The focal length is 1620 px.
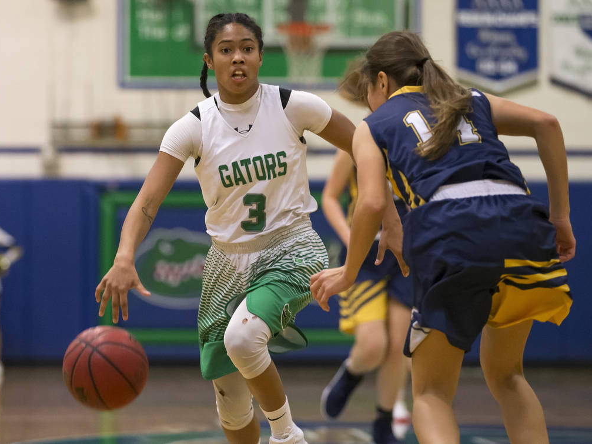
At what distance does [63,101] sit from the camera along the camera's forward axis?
1809 cm

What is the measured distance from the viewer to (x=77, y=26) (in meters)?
18.1

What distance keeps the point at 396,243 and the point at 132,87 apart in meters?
11.7

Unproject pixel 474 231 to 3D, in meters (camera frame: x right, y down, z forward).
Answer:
(0.60, 0.03, 5.44)

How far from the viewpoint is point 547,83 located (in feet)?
60.6

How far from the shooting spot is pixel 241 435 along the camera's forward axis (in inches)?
297

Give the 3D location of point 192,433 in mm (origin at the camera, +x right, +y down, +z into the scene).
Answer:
(-685, 1397, 10721)

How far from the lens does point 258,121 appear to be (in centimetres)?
714

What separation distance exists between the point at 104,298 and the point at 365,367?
3912 millimetres

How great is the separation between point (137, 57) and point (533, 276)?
13.0m

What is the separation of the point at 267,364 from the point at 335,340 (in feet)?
33.4

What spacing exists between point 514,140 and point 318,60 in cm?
239

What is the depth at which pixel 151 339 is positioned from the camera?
16832 millimetres

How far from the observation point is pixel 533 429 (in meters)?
5.86

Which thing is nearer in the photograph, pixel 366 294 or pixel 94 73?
pixel 366 294

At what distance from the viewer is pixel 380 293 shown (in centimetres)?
978

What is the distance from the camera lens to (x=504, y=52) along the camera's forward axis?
18.4 m

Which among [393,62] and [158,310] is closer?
[393,62]

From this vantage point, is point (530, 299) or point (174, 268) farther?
point (174, 268)

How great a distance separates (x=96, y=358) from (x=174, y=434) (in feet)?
12.0

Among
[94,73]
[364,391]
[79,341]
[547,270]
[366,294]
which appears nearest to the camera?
[547,270]

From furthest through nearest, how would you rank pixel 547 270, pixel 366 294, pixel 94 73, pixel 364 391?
1. pixel 94 73
2. pixel 364 391
3. pixel 366 294
4. pixel 547 270

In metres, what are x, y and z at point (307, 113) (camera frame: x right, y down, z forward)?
(0.05, -0.48, 7.25)
